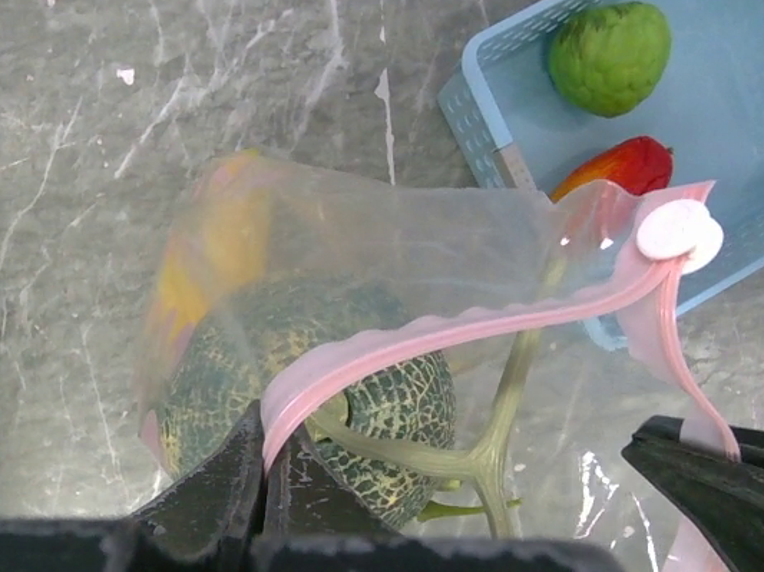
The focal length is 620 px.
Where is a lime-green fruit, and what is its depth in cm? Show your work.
Position in the image: (609, 50)
Opposite edges: (563, 29), (660, 77)
Span in pixels = √((660 − 563)² + (77 − 29)²) = 108 px
True span ≈ 7.0 cm
Distance = focal length × true span / span in pixels = 620 × 7.0 / 108 = 40.2 cm
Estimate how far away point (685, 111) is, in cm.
46.5
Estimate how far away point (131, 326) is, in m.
0.43
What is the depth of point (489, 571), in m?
0.03
